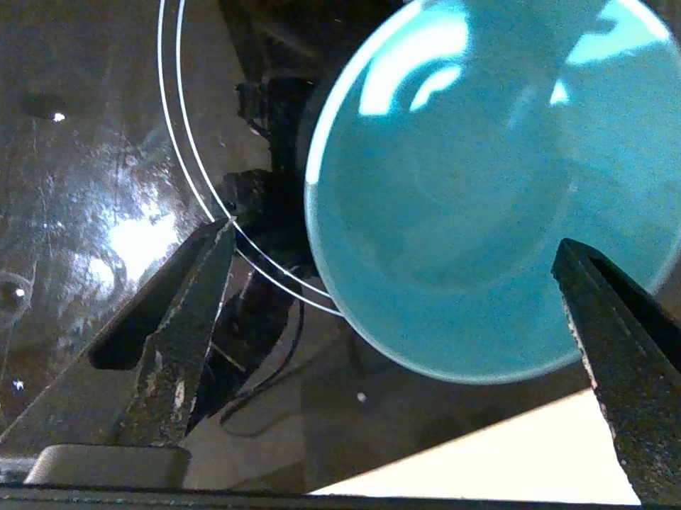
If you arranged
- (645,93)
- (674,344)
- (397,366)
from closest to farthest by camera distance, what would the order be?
1. (674,344)
2. (645,93)
3. (397,366)

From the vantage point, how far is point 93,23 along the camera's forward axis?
14.1 cm

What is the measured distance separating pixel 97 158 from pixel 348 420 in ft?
0.471

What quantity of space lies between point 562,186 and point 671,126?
0.133 ft

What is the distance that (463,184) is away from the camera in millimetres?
170

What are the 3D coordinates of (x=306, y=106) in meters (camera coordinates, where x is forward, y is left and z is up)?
(0.157, 0.011, 0.050)

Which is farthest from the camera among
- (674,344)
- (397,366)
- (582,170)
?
(397,366)

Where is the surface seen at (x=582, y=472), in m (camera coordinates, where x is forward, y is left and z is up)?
(0.231, -0.124, -0.112)

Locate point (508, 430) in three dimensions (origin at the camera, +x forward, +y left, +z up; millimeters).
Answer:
(217, -81, -84)

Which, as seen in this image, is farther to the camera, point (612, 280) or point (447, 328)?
point (447, 328)

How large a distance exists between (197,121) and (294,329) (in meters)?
0.085

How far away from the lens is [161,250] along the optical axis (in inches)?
6.56

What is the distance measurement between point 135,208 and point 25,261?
0.042 metres

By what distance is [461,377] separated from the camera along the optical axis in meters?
0.133

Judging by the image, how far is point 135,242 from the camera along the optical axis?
164 mm

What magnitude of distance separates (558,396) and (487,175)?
0.385ft

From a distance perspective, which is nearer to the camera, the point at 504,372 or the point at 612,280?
the point at 612,280

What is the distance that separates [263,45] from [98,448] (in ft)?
0.418

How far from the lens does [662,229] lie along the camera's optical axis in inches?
5.50

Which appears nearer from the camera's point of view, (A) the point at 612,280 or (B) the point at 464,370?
(A) the point at 612,280

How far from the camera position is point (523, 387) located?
0.211 m

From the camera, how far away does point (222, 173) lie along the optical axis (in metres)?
0.161

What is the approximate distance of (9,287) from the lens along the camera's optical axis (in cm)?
16.3
